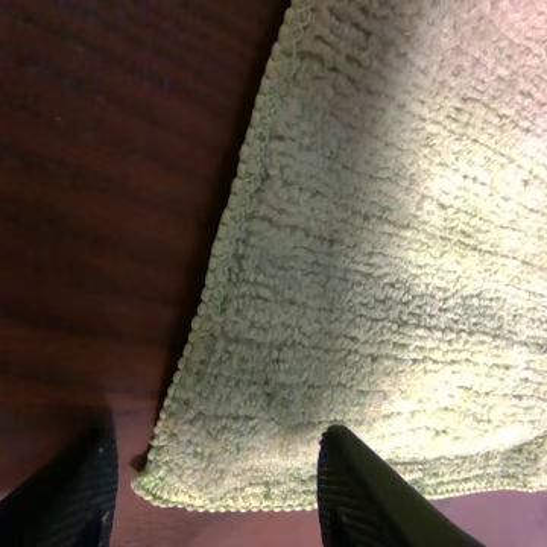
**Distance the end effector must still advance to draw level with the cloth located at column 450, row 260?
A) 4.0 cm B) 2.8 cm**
A

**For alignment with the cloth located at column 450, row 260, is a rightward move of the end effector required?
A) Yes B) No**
A

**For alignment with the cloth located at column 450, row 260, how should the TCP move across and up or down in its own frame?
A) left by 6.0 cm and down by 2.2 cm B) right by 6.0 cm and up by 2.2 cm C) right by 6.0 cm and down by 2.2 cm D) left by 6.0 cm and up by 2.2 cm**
B

